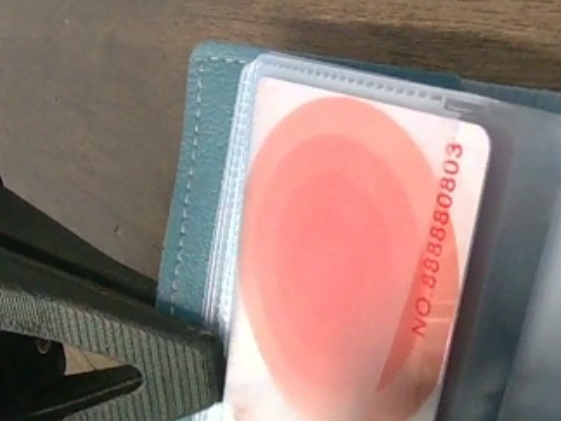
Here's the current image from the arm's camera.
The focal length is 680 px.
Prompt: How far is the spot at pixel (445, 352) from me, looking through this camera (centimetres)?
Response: Approximately 8.8 cm

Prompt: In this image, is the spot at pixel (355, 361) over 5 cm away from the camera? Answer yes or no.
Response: Yes

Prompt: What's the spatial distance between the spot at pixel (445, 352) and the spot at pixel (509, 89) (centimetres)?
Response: Approximately 4.0 cm

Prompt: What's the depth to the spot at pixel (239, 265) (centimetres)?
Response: Approximately 12.9 cm

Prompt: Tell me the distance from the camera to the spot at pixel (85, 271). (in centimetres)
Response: Approximately 14.9 cm

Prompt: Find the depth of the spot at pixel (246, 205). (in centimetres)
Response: Approximately 12.6 cm

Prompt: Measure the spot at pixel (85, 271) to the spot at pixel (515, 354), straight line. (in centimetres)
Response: Approximately 9.7 cm

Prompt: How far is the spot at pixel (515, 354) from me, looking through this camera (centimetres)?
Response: Approximately 8.5 cm

